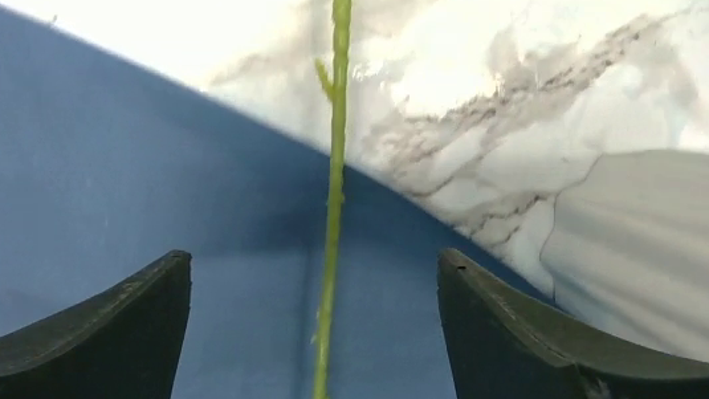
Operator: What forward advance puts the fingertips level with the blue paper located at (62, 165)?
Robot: Looks like 48 millimeters.
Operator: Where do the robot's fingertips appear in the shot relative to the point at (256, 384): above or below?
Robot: The robot's fingertips appear above the point at (256, 384) in the shot.
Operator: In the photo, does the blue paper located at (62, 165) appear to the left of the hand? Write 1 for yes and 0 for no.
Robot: 1
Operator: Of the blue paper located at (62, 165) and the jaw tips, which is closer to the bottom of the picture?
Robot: The jaw tips are nearer the bottom of the picture than the blue paper located at (62, 165).
